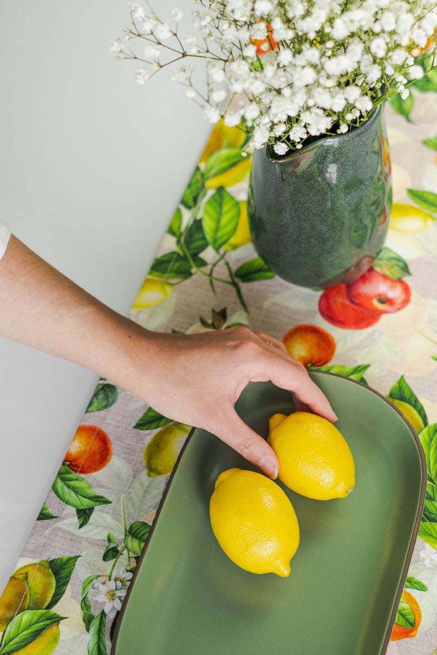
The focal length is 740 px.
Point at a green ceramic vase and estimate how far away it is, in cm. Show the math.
Location: (322, 206)
Endpoints: (278, 274), (381, 105)
Size in the image = √((381 − 278)² + (274 − 105)²) = 198 px
Actual size ≈ 16.0 cm
Distance = focal length × actual size / size in the image = 740 × 16.0 / 198 = 59.8 cm
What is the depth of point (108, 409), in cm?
69.3
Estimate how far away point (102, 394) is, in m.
0.702
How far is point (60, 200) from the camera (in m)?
0.667
